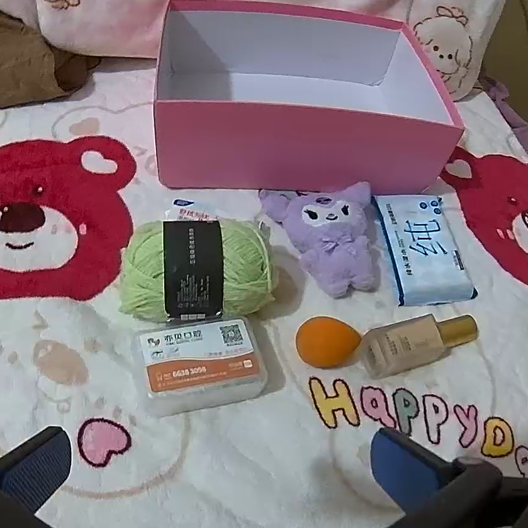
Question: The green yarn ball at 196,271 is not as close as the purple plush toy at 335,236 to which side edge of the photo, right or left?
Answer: right

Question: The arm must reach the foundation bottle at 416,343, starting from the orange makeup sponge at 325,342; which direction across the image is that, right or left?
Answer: right

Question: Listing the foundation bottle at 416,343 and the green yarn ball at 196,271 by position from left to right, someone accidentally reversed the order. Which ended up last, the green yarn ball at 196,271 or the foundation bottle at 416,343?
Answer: the green yarn ball

